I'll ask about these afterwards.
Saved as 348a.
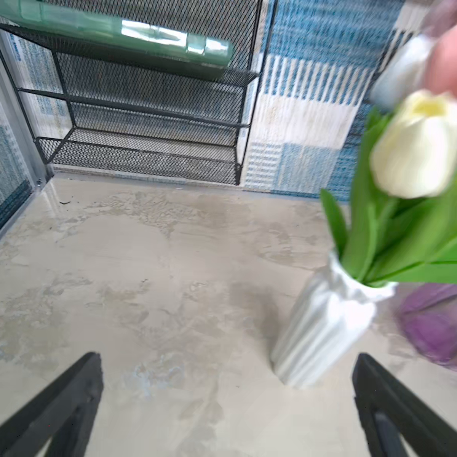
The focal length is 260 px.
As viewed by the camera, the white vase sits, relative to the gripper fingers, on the right.
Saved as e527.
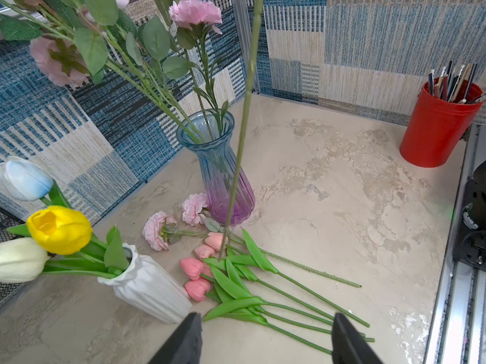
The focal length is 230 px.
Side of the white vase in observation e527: left.
